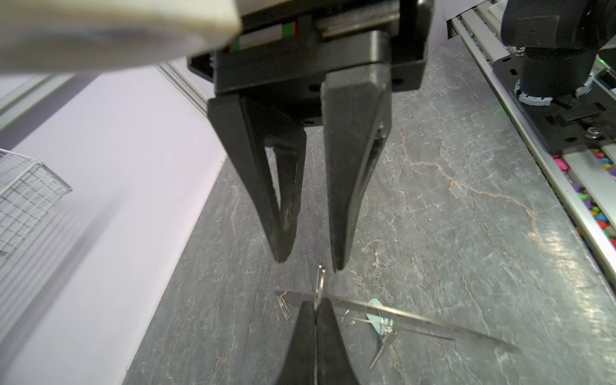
Distance from the surface at (175,336) to the surface at (563,269) in m? Tell me briefly.
It's about 0.573 m.

how far away is the surface at (151,154) from the camera in this shot
Answer in m. Tell me briefly.
Roughly 0.588 m.

The surface at (563,269) — depth in m? Tell me briefly.
I'd say 0.200 m.

Tell me how far into the scene the surface at (64,229) sits, measured from the camera. Answer in m. Tell me briefly.
The depth is 0.427 m.

Do you think the surface at (528,90) or the surface at (179,276) is closer to the camera? Tell me briefly.
The surface at (528,90), I think.

As seen in the photo, which lies farther from the camera: the surface at (175,336) or the surface at (447,202)? Tell me briefly.
My answer is the surface at (175,336).

